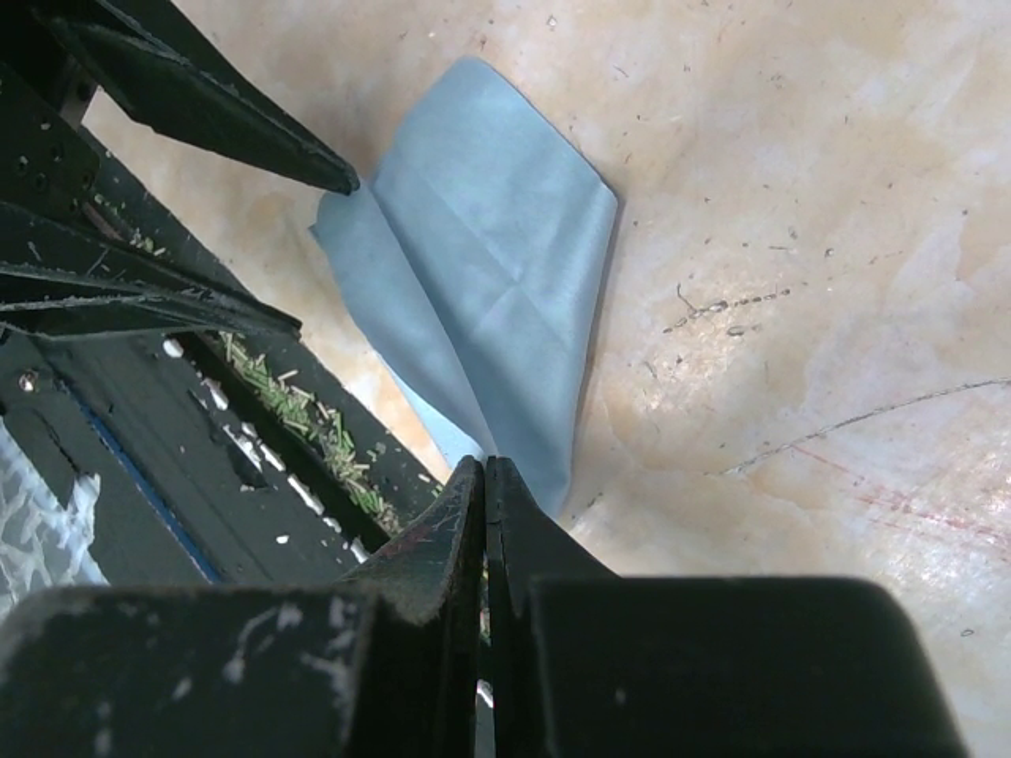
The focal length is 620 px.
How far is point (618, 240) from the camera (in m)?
0.171
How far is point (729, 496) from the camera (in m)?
0.161
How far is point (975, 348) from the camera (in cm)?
13.5
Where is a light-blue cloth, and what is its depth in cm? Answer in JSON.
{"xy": [490, 269], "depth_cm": 18.7}
